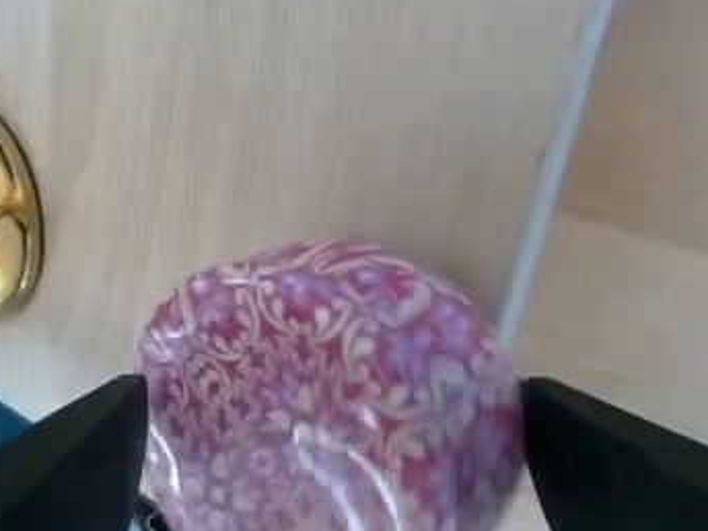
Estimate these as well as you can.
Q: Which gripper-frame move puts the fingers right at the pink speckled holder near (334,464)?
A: left by 0.3 centimeters, down by 0.0 centimeters, back by 1.6 centimeters
